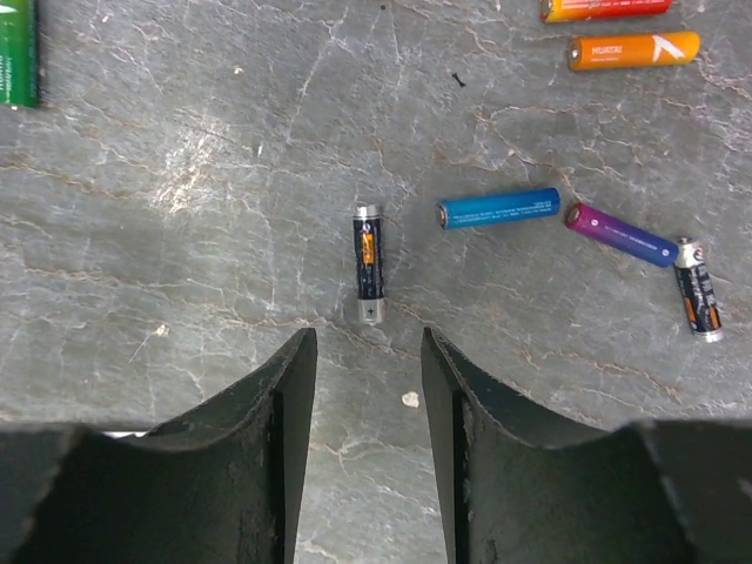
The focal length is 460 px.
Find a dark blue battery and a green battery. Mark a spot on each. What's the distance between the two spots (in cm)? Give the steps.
Dark blue battery: pixel (499, 208), depth ≈ 16.2 cm
Green battery: pixel (19, 88), depth ≈ 14.4 cm
Difference in the image plane ≈ 16.1 cm
Depth difference = 16.2 − 14.4 = 1.8 cm
Total distance = √(difference in the image plane² + depth difference²) = √(16.1² + 1.8²) = 16.2 cm
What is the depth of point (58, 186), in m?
0.16
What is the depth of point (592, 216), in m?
0.17
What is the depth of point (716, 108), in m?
0.17
